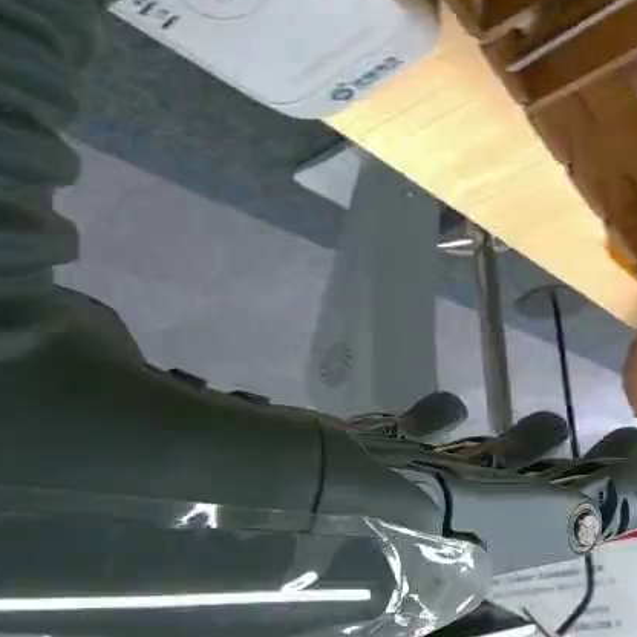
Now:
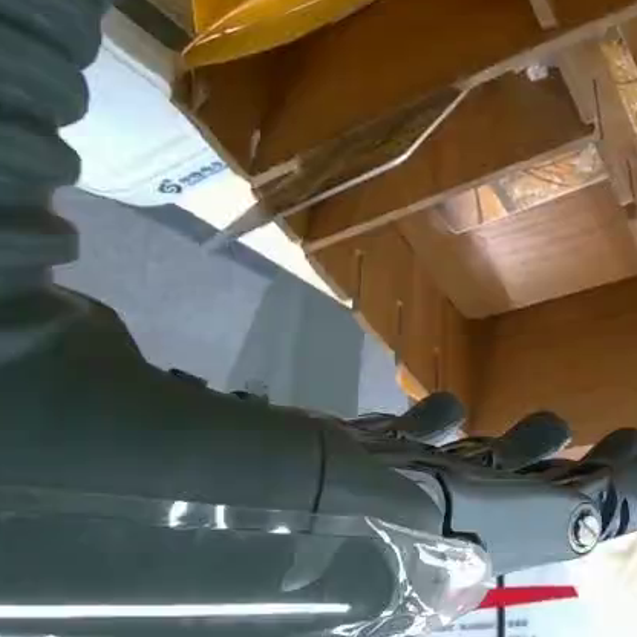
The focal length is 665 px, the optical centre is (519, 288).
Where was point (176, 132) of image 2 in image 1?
[357, 28]
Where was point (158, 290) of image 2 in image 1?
[226, 267]
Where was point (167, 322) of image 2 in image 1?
[237, 298]
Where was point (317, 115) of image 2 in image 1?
out of view
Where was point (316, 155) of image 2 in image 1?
out of view
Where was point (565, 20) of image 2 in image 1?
out of view
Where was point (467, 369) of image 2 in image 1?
out of view
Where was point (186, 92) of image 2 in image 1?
out of view
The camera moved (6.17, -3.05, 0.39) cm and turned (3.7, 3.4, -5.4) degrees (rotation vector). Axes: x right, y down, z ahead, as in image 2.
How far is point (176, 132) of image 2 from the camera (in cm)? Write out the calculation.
Same point in image 1: (357, 28)
Lens distortion: small
With the camera's turn undone = (357, 28) rotated by (-3.7, -3.4, 5.4) degrees = (342, 57)
Disparity in x = 342 - 176 = 166 px
Pixels from centre = 342 - 519 = -177 px
Depth = (focal length * move right - pixels from centre * move ahead) / disparity = (665 * 6.17 - (-177) * 0.39) / 166 = (4103.05 - (-69.03)) / 166 = 4172.08 / 166 = 25.1 cm
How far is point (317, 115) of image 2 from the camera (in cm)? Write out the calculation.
Same point in image 1: out of view, so can't triangulate
Estimated depth: about 18.9 cm
